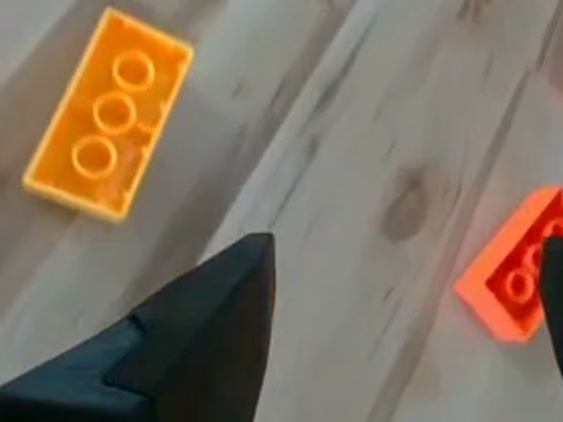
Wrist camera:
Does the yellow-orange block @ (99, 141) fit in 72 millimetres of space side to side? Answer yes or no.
Yes
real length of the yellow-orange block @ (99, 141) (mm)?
Approximately 65 millimetres
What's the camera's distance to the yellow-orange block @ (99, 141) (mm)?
Approximately 211 millimetres
